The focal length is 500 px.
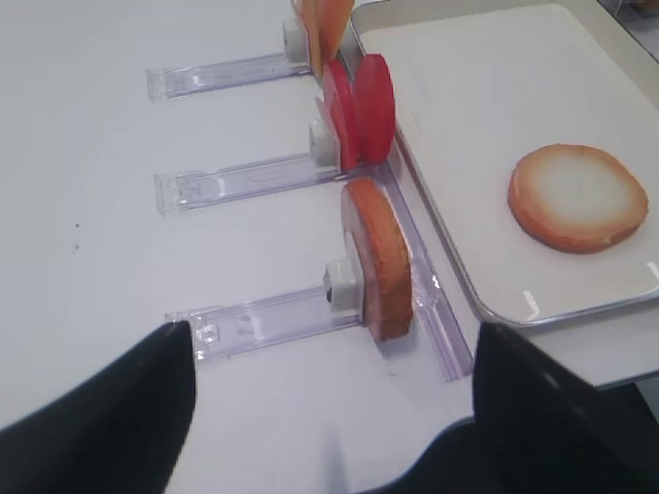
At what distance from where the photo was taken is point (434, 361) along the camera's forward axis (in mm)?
325

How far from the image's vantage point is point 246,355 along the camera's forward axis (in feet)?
1.077

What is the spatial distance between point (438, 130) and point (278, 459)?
29.3cm

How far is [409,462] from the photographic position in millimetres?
291

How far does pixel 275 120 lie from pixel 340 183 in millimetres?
92

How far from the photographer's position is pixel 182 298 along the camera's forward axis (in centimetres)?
35.2

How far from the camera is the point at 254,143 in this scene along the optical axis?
0.437 metres

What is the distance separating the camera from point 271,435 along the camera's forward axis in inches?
11.81

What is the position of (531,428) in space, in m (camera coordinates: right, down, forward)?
(0.035, 0.036, 0.090)

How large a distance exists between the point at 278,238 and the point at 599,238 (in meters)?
0.230

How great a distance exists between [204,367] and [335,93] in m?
0.210

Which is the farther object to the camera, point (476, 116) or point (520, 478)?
point (476, 116)

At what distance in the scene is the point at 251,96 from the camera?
0.472m

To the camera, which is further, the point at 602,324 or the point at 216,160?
the point at 216,160

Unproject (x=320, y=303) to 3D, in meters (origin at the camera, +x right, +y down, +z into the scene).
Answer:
(-0.007, 0.055, 0.348)

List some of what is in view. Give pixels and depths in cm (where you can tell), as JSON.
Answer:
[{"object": "clear rack", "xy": [267, 314]}, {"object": "white desk", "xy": [93, 206], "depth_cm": 40.1}]

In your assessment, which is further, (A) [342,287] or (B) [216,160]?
(B) [216,160]

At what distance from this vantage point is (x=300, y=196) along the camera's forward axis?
0.405m
